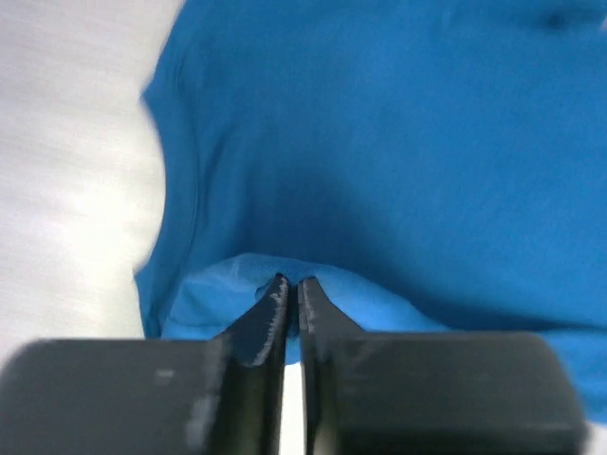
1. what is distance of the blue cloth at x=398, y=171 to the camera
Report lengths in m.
0.270 m
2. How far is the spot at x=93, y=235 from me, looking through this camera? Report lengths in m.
0.281 m
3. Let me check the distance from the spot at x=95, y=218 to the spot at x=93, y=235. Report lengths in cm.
1.4 cm
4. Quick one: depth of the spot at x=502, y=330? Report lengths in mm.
312 mm
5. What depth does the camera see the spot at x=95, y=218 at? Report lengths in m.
0.276 m
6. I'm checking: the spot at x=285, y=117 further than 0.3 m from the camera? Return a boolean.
false
